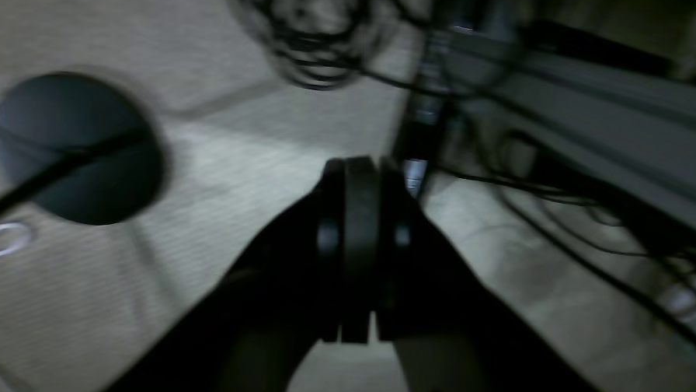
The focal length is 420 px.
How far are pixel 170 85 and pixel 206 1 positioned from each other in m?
0.072

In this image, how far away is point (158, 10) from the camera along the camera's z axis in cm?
33.4

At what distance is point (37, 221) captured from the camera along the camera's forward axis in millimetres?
391

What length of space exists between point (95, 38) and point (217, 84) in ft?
0.315

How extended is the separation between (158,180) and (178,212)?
0.034 metres

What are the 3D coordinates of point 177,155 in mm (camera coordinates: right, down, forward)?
(-150, -35, 379)

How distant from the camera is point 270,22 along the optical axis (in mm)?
344

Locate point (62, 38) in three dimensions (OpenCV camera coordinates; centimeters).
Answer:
(-22.2, -12.2, 33.9)

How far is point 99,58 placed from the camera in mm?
346

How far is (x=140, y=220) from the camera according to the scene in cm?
40.1

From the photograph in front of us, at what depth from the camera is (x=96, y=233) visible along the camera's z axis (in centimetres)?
40.2

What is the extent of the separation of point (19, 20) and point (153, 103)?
10.8 centimetres

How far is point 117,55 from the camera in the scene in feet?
1.131

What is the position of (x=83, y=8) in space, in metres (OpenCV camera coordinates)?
(-0.201, -0.142, 0.332)

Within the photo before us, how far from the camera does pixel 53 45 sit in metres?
0.341

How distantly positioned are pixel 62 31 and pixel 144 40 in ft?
0.200

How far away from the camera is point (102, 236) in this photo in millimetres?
403

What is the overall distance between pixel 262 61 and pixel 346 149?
103mm
